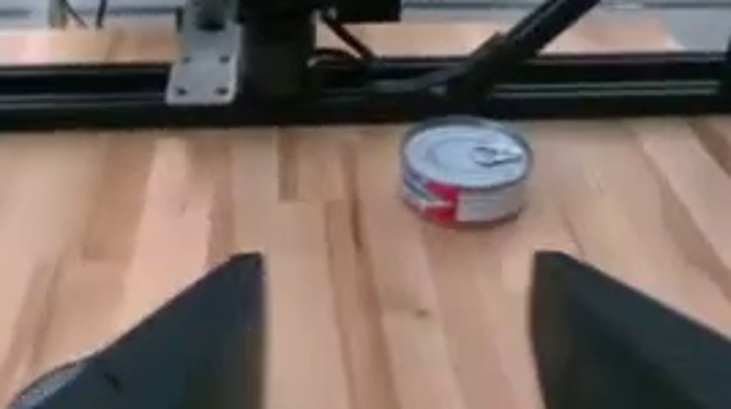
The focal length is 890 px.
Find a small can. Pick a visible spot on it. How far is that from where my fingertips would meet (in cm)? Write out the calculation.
Where the fingertips would meet: pixel (406, 286), depth ≈ 11.0 cm
Small can: pixel (465, 154), depth ≈ 56.9 cm
Forward = object depth − fingertip depth = 56.9 − 11.0 = 45.9 cm
Right of the fingertips ≈ 8.0 cm
Down from the fingertips ≈ -0.5 cm
Total distance = √(forward² + right² + down²) = √(45.9² + 8.0² + (-0.5)²) = 46.6 cm
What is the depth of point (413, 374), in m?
0.449
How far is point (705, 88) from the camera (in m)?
0.683
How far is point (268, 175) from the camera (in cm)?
60.5
